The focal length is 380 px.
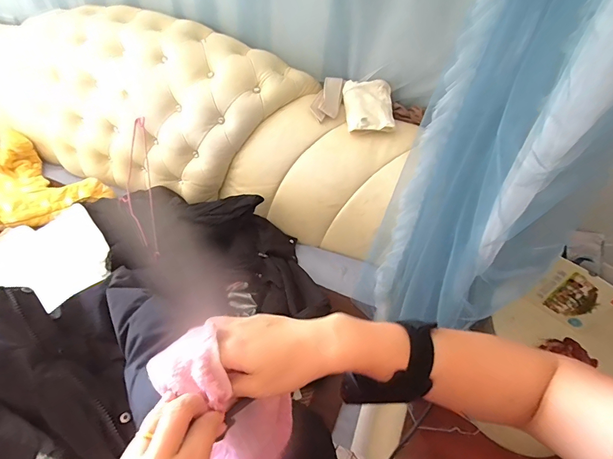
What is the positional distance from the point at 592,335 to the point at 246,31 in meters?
1.280

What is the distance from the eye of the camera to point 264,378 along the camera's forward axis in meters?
0.297

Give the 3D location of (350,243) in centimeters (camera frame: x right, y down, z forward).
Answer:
(12.8, 4.0, 110.1)

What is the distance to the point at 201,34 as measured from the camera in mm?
1034

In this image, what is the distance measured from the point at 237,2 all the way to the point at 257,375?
1052 mm

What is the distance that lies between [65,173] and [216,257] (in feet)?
2.350

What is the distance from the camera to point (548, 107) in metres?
0.398

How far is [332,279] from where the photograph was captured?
105.0 cm

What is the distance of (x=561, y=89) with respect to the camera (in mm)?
369

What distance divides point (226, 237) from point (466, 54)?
695 mm

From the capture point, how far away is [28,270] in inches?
34.95

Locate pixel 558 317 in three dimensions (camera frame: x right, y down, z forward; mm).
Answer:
(711, 250, 1061)

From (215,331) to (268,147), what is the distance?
765 millimetres

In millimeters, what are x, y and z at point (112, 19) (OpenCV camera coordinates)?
(-545, -591, 1056)

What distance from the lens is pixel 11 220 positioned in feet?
3.584

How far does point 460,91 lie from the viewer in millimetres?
591

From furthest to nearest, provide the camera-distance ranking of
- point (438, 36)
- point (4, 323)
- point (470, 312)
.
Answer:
1. point (438, 36)
2. point (470, 312)
3. point (4, 323)

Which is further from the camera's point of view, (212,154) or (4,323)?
(212,154)

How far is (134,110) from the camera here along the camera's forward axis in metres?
1.011

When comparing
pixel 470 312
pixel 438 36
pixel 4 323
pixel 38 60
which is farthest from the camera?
pixel 38 60

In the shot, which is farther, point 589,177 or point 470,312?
point 589,177

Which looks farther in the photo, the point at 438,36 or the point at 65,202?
the point at 65,202

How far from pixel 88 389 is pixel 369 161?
77.1 centimetres
